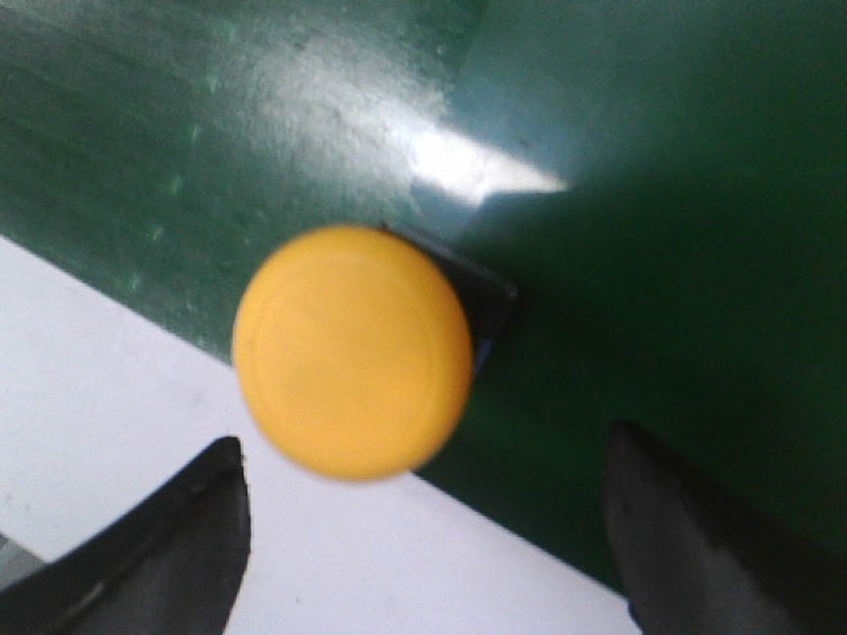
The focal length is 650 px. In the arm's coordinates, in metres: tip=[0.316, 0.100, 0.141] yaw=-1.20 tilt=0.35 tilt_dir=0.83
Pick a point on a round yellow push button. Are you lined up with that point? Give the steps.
Round yellow push button: at (354, 351)
Going straight down, the gripper lands at: (469, 410)
Error right in the picture ≈ -0.013 m
Error up in the picture ≈ 0.024 m
Picture right, in the arm's axes = (cos(yaw), sin(yaw)) = (cos(-1.20), sin(-1.20)) = (0.362, -0.932)
Picture up, in the arm's axes = (-sin(yaw), cos(yaw)) = (0.932, 0.362)
Move = error right * picture right + error up * picture up = -0.013 * (0.362, -0.932) + 0.024 * (0.932, 0.362) = (0.018, 0.021) m
New position = tip + move = (0.316, 0.100) + (0.018, 0.021) = (0.334, 0.121) m
Length of the move = sqrt(0.018^2 + 0.021^2) = 0.028 m
Lined up (within 0.02 m)? 0.028 >= 0.02, so no
